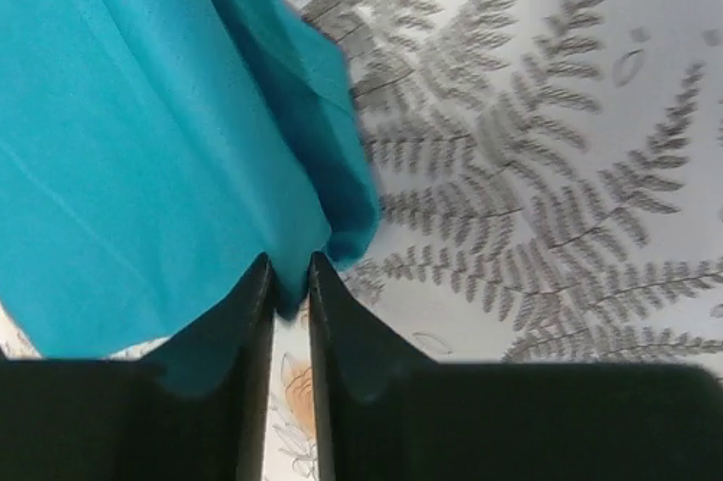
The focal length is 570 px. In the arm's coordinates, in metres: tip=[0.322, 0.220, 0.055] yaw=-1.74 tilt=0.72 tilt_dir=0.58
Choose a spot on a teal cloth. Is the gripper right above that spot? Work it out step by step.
Teal cloth: at (120, 120)
Going straight down, the gripper lands at: (290, 263)
Error right in the picture ≈ -0.084 m
Error up in the picture ≈ 0.023 m
Picture right, in the arm's axes = (cos(yaw), sin(yaw)) = (cos(-1.74), sin(-1.74)) = (-0.168, -0.986)
Picture up, in the arm's axes = (-sin(yaw), cos(yaw)) = (0.986, -0.168)
Move = error right × picture right + error up × picture up = -0.084 × (-0.168, -0.986) + 0.023 × (0.986, -0.168) = (0.037, 0.079) m
Target = tip + move = (0.322, 0.220) + (0.037, 0.079) = (0.359, 0.299) m
Distance to move = √(0.037² + 0.079²) = 0.087 m
Lined up (within 0.02 m)? 0.087 ≥ 0.02, so no
